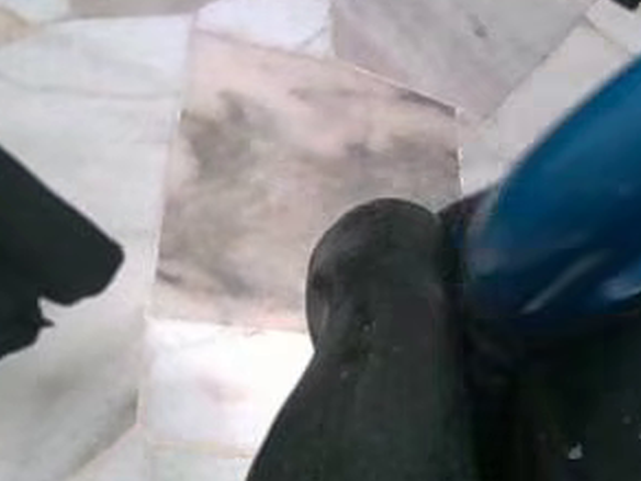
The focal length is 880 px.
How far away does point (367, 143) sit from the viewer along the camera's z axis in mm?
916

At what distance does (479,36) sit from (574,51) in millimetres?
107

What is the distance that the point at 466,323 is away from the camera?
2.91 inches

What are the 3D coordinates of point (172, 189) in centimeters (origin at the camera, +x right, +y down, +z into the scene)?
(-15.0, -5.2, 91.6)

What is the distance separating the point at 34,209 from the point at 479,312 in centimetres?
53.2

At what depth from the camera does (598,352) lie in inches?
2.66

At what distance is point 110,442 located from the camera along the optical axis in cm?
78.9

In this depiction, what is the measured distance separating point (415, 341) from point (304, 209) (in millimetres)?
818

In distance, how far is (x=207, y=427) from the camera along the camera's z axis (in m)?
0.784

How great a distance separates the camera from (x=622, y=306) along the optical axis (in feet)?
0.232

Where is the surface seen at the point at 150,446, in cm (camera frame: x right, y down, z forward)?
(-14.6, 18.0, 78.2)

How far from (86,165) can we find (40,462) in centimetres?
31.3

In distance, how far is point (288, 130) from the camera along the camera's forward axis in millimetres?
936

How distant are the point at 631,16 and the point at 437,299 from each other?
985 mm

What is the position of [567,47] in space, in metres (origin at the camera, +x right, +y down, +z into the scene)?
(0.275, -0.215, 0.948)

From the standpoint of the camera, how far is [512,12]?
982 mm

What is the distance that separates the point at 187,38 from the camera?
3.341 feet

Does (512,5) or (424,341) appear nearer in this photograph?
(424,341)

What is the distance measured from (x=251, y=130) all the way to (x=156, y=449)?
34.6 cm
